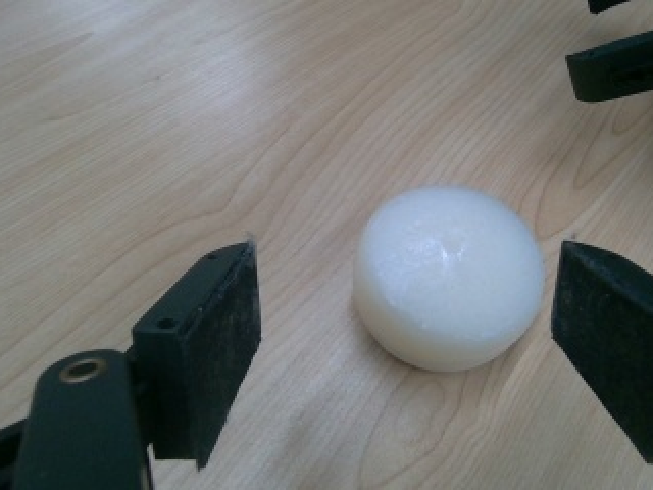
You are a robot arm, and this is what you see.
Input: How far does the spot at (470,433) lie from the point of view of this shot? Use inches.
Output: ~5.8 inches
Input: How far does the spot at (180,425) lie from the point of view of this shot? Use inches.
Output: ~2.8 inches
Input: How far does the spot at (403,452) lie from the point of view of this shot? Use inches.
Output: ~5.7 inches
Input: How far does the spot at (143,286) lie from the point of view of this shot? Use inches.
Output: ~7.2 inches
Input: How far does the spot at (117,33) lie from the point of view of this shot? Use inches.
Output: ~10.8 inches
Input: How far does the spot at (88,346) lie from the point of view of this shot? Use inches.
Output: ~6.7 inches
